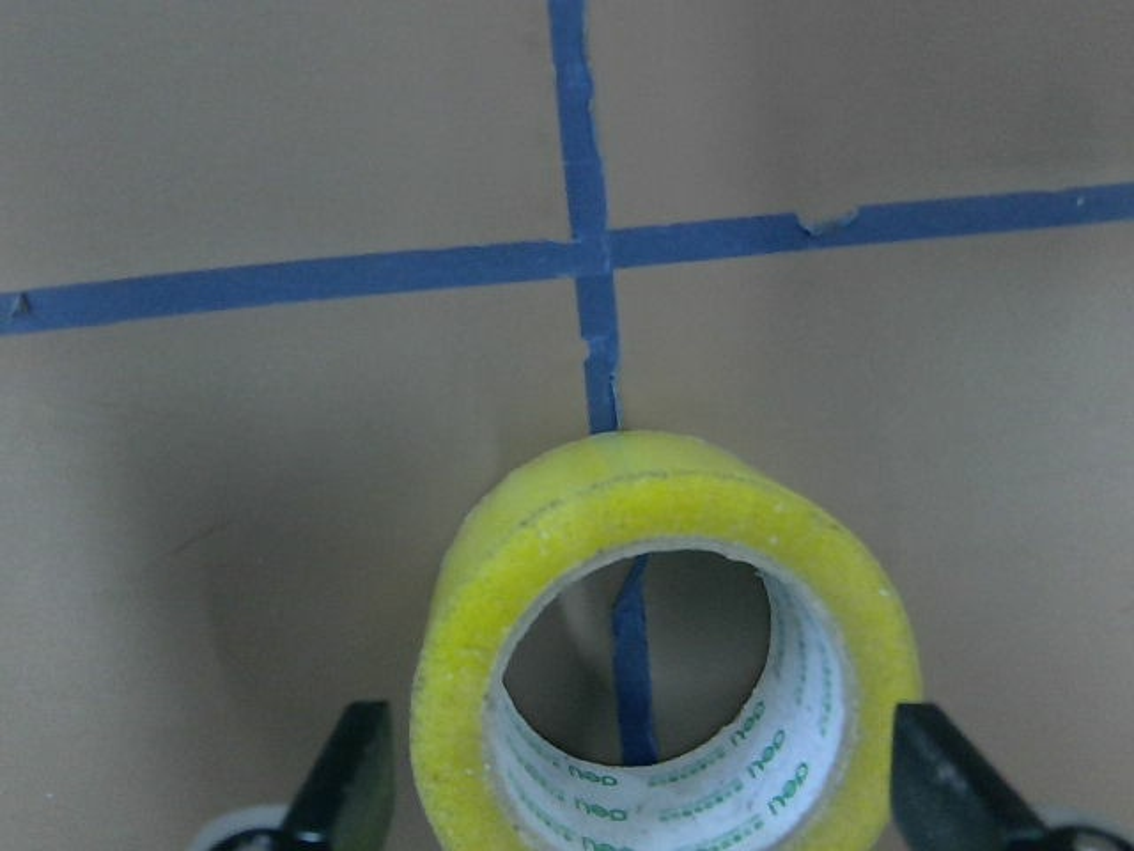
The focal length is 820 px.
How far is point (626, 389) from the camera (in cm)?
21.5
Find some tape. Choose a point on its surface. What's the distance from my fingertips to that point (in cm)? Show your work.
Where the fingertips would meet: pixel (635, 723), depth ≈ 16.0 cm
Tape: pixel (792, 775), depth ≈ 19.8 cm
Forward = object depth − fingertip depth = 19.8 − 16.0 = 3.8 cm
Right of the fingertips ≈ 4.1 cm
Down from the fingertips ≈ 2.6 cm
Distance = √(forward² + right² + down²) = √(3.8² + 4.1² + 2.6²) = 6.2 cm
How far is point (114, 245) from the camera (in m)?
0.198
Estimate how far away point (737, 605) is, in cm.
22.7
